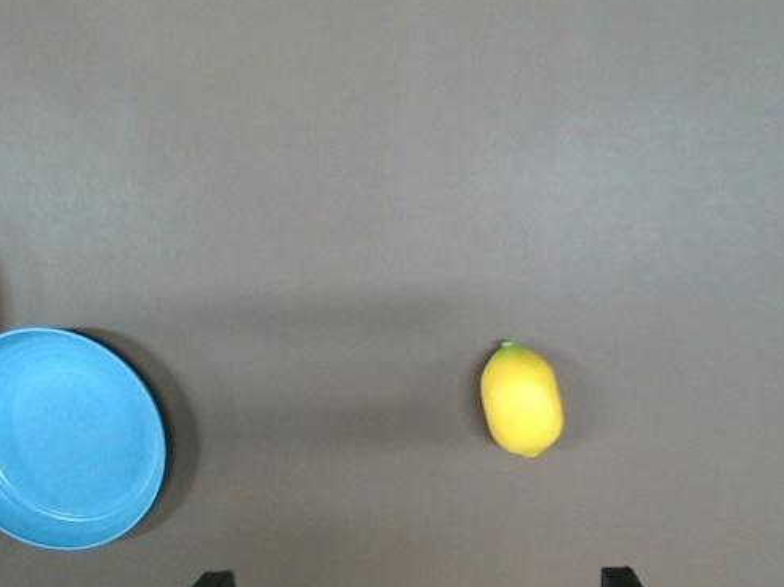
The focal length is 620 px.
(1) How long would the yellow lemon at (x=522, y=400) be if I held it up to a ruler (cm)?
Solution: 9.3 centimetres
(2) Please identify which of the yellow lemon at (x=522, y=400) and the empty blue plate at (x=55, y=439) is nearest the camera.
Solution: the yellow lemon
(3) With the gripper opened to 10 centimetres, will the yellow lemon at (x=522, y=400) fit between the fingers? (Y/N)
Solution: Y
